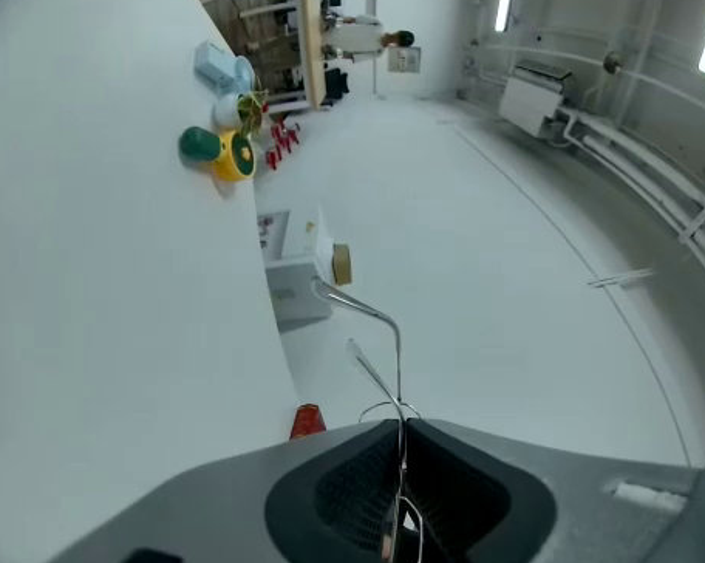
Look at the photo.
> depth of point (503, 370)
Answer in mm. A rough figure will do.
654
> Do you think point (200, 327) or point (546, 170) is closer to the camera?
point (200, 327)
> what is distance of point (427, 334) to the camera
Answer in mm. A rough figure will do.
801
> What is the distance between the camera and point (504, 164), in mm? A rough figure will do.
1742
> Guess how far point (541, 259) is from the lens. Answer in mm. A rough figure will do.
951
> Depth of point (544, 164) from the viewer, in mm? A rough figure will do.
1760
